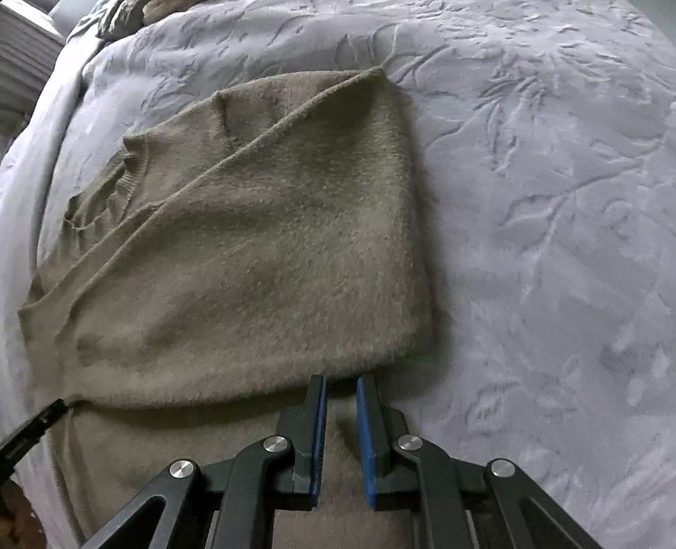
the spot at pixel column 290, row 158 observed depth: 6.2 inches
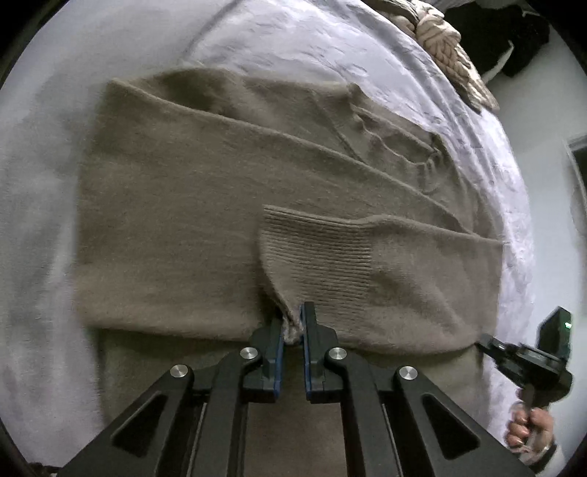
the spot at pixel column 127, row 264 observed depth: 4.5 inches
